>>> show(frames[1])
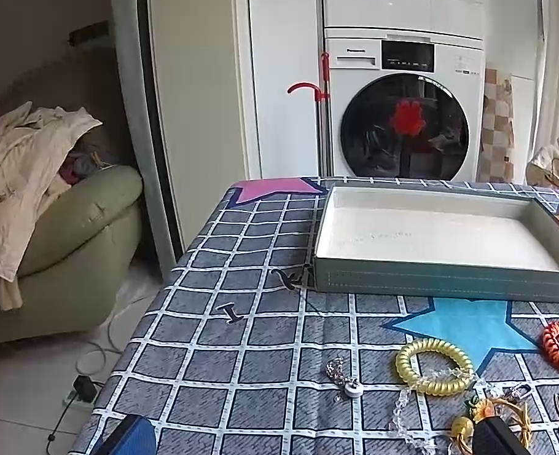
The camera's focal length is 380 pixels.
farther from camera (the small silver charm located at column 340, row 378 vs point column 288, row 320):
point column 288, row 320
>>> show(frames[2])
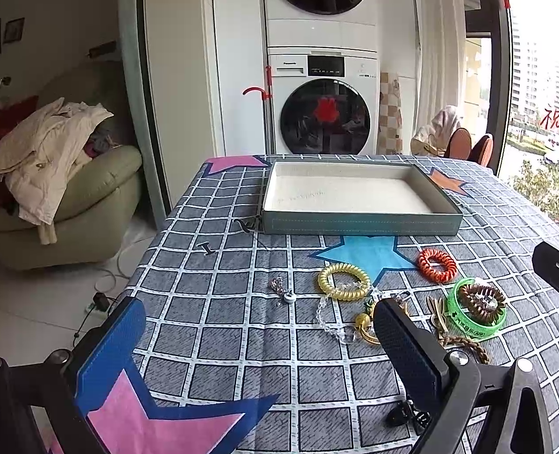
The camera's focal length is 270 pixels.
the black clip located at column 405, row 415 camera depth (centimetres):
15.1
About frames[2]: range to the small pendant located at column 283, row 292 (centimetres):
27.2
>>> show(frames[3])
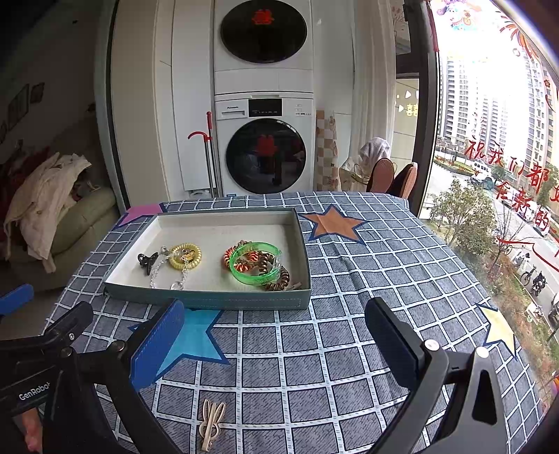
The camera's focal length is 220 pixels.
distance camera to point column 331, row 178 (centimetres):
143.5
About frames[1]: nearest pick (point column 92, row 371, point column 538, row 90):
point column 92, row 371
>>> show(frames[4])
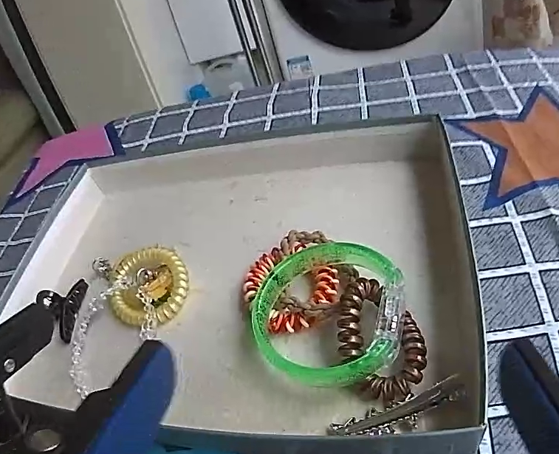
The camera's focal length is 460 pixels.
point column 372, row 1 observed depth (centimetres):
108.6
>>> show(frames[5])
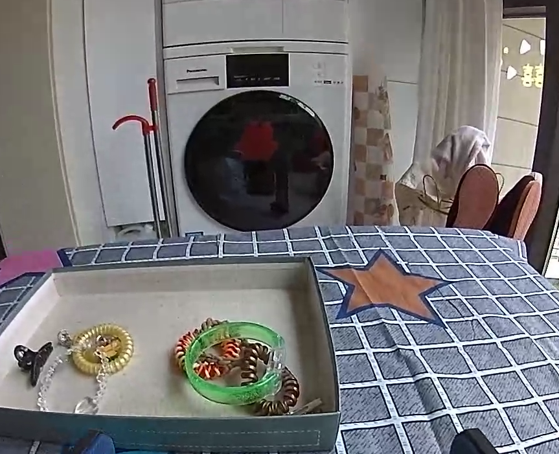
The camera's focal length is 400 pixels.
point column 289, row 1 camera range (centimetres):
114.1
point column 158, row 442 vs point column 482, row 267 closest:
point column 158, row 442
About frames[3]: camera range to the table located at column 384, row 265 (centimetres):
31.2
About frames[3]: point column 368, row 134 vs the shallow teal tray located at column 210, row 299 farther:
point column 368, row 134
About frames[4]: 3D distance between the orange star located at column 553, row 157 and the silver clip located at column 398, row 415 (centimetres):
21.3
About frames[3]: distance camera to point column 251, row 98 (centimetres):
104.6
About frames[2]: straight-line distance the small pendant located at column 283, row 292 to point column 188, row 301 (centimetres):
9.8
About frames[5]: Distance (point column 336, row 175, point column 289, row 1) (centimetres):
62.9
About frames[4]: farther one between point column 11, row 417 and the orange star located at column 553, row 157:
orange star located at column 553, row 157
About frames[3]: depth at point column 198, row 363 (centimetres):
19.0
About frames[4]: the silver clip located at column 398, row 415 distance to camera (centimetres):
18.1
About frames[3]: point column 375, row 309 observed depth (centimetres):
9.0
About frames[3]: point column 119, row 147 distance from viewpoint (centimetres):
83.6
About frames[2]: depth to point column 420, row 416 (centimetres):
14.8
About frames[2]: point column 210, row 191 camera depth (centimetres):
49.4
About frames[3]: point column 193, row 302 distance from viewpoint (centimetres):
24.4
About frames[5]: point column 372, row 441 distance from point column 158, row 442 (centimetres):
13.8
